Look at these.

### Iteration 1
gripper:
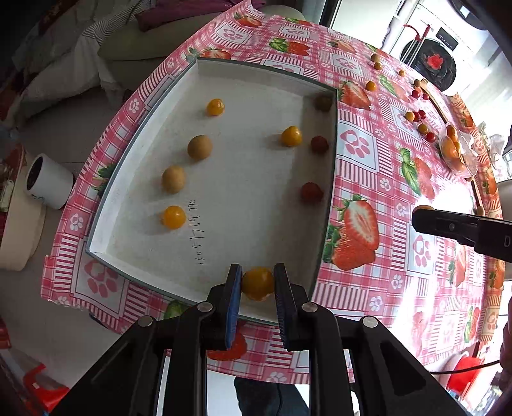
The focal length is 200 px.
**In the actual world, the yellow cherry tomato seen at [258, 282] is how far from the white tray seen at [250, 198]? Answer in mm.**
101 mm

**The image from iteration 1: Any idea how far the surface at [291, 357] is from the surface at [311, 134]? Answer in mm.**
252 mm

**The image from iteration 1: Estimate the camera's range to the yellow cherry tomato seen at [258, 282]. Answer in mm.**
111 mm


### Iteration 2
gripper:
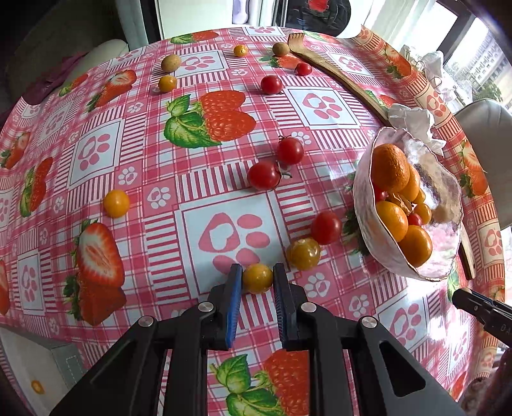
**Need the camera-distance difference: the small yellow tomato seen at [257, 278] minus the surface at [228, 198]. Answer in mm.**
-35 mm


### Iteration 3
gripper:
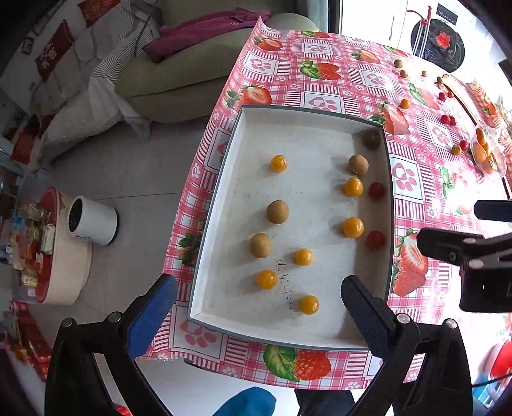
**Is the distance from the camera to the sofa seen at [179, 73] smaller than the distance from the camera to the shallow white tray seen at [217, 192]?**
No

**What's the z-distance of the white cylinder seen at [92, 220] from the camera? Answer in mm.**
774 mm

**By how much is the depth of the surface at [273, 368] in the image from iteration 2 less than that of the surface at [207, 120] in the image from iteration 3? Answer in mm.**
933 mm

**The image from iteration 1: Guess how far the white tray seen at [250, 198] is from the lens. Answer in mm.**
194 mm

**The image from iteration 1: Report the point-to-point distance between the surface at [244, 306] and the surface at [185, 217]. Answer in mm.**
98 mm

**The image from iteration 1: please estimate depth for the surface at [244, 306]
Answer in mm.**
167 mm

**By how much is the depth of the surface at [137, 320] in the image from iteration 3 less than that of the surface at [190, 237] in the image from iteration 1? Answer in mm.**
113 mm

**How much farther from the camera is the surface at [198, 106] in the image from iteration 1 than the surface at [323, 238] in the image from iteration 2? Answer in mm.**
92 mm

